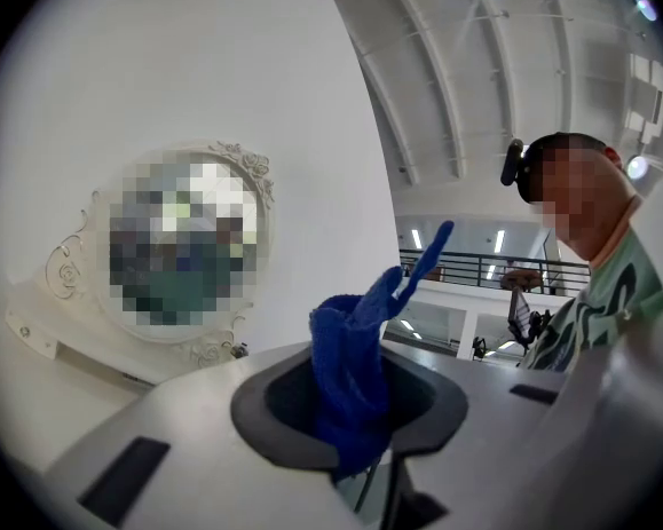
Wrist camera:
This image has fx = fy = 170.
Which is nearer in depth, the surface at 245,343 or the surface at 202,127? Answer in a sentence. Between the surface at 245,343 and the surface at 202,127, the one more in the foreground is the surface at 202,127.
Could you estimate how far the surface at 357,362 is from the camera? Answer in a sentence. The camera is separated from the surface at 357,362 by 3.1 inches.
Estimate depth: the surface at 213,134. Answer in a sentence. From where the picture was taken, the surface at 213,134 is about 16.0 inches away.
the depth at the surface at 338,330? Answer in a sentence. The camera's distance to the surface at 338,330 comes out to 3.2 inches.
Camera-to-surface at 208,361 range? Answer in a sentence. The z-distance from the camera to the surface at 208,361 is 19.0 inches.
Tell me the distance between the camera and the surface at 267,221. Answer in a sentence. The picture puts the surface at 267,221 at a depth of 23.9 inches.
